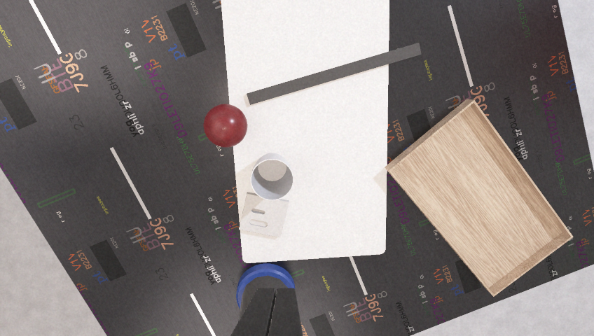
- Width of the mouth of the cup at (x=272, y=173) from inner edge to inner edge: 2 in
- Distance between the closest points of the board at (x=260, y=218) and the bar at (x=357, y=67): 5 in
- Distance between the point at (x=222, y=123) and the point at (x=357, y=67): 8 in
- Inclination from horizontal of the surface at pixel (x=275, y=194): 88 degrees
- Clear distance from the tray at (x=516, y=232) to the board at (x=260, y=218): 6 in
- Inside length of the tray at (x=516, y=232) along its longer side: 11 in
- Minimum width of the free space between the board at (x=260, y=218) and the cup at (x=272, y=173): 1 in
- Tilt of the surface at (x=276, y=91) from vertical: 90 degrees
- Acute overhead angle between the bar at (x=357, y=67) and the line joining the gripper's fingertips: 16 degrees
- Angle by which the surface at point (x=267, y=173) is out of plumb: 90 degrees
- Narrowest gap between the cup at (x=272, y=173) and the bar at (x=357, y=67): 3 in
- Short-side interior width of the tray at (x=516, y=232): 6 in
